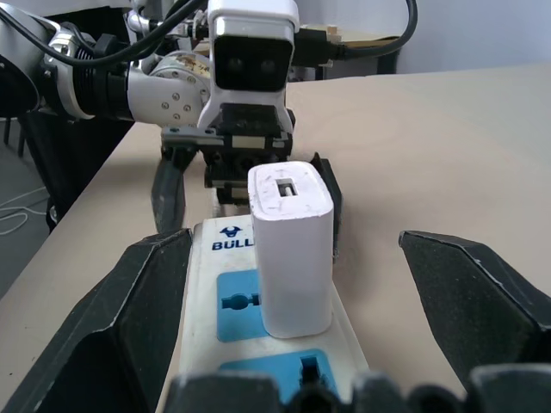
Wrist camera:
Along the viewing direction, how far away is the charger in meters? Digits only.
Answer:
0.09
How long would the charger be if I held it up to a ruler in meters? Digits only.
Answer:
0.06
How much is the width of the charger in meters? Digits only.
Answer:
0.02
